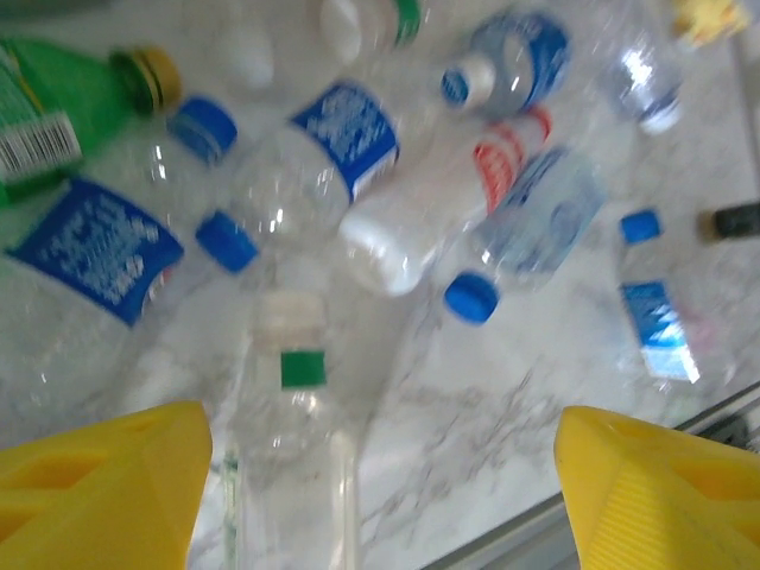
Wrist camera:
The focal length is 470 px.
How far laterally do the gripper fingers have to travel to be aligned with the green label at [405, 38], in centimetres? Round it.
Right by 1 cm
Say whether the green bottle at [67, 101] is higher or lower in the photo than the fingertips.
Higher
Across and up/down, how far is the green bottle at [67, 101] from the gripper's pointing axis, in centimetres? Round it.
Left by 13 cm; up by 5 cm
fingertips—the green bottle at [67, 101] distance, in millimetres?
183 mm
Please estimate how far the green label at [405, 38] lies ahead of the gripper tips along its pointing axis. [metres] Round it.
0.26 m
